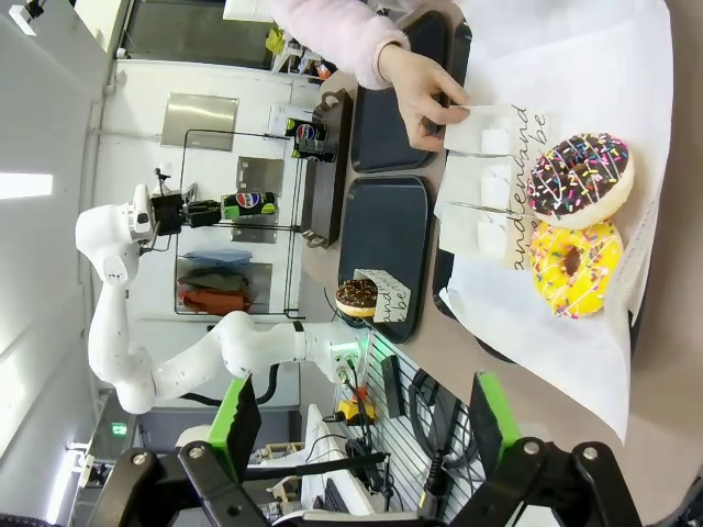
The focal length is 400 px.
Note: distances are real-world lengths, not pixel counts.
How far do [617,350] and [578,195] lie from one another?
123mm

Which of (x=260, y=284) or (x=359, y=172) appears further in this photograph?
(x=260, y=284)

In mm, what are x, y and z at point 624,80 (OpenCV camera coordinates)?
(230, -161, 252)

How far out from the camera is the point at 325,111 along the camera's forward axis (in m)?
1.05

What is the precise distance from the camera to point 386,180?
0.69 meters

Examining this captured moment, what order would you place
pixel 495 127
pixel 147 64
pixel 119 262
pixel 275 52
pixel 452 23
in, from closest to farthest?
1. pixel 495 127
2. pixel 452 23
3. pixel 119 262
4. pixel 275 52
5. pixel 147 64

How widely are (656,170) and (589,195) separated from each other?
6.7 cm

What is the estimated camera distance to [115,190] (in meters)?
3.56

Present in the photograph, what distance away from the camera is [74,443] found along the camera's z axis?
9.630ft

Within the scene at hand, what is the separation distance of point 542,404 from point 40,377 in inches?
141.92

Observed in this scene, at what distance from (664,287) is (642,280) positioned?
0.097ft

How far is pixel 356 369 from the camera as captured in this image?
1103 millimetres

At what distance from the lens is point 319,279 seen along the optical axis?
1048mm

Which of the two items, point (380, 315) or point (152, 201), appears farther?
point (152, 201)

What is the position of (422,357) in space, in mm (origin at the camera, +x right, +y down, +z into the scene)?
(102, 125, 564)

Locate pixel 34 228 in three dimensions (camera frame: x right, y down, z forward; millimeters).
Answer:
(-2563, -343, 2469)

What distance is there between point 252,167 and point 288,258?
1.04 meters

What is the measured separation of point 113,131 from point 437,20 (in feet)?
13.28

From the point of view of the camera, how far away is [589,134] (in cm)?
26.2

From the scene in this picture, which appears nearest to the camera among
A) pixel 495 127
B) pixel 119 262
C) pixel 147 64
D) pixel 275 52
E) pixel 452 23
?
pixel 495 127

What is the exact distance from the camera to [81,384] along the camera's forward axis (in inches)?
128.51

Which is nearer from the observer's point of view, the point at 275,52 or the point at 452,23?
the point at 452,23

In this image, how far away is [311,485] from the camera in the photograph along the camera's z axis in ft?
4.28
